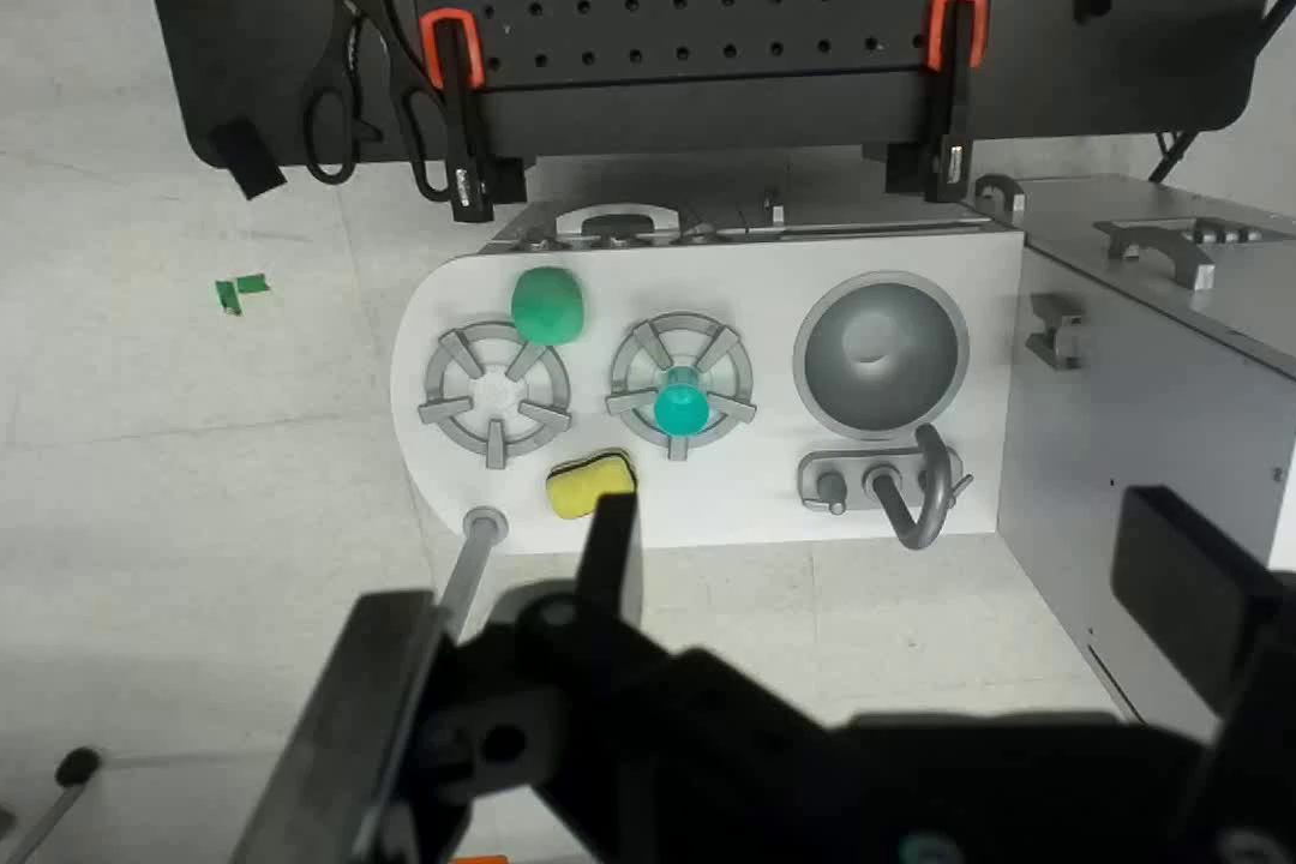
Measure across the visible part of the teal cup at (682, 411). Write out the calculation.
Real span ≈ 6.6 cm
Opposite edges: (682, 366), (682, 437)
Span in the image = 437 - 366 = 71 px
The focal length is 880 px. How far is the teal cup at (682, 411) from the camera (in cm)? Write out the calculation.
Distance = focal length * real span / span in the image = 880 * 6.6 / 71 = 81.8 cm
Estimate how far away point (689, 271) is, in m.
0.783
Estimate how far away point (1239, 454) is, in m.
0.502
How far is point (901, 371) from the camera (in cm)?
82.2
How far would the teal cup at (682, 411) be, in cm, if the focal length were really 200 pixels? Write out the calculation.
Distance = focal length * real span / span in the image = 200 * 6.6 / 71 = 18.6 cm
